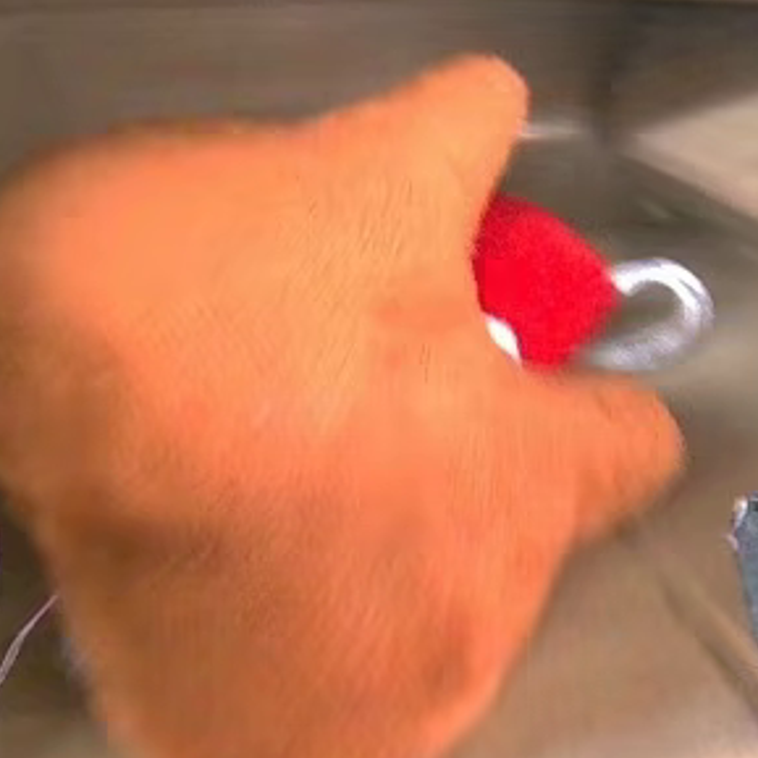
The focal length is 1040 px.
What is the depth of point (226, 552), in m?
0.13
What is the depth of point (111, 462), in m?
0.13
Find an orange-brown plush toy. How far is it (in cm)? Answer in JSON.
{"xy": [302, 504], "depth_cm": 12.9}
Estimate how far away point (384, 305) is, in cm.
13.9
